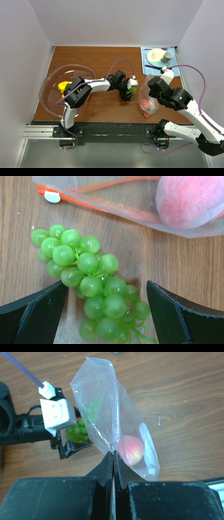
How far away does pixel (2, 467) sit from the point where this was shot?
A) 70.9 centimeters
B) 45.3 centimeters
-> B) 45.3 centimeters
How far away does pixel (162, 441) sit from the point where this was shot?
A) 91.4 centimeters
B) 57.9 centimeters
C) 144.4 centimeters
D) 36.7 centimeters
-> D) 36.7 centimeters
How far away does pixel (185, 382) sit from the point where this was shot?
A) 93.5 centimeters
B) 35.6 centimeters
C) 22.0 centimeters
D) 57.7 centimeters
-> B) 35.6 centimeters
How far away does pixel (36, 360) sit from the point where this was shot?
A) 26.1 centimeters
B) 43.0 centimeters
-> B) 43.0 centimeters
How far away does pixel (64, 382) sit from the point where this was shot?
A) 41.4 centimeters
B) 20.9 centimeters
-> A) 41.4 centimeters
